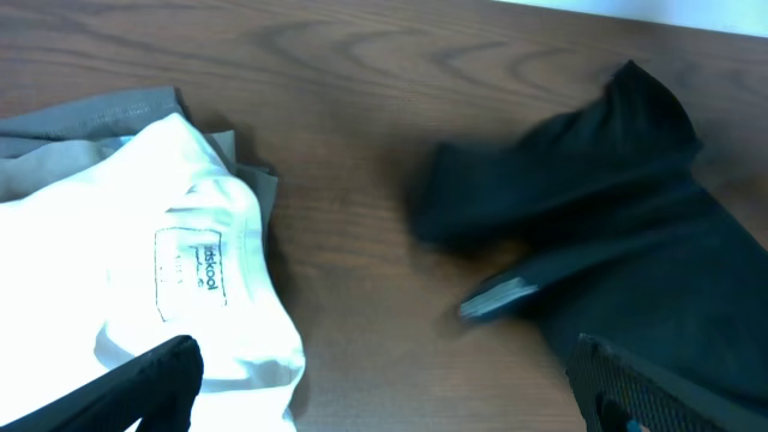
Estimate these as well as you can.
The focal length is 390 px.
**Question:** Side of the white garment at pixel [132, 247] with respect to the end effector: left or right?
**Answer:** left

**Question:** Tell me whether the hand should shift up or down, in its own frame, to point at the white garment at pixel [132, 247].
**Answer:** down

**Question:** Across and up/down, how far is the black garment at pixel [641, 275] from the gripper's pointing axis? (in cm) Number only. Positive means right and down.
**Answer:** [24.7, 14.4]

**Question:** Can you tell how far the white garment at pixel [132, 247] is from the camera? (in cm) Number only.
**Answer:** 24.0

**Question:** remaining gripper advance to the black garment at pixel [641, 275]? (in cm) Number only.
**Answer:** 24.1

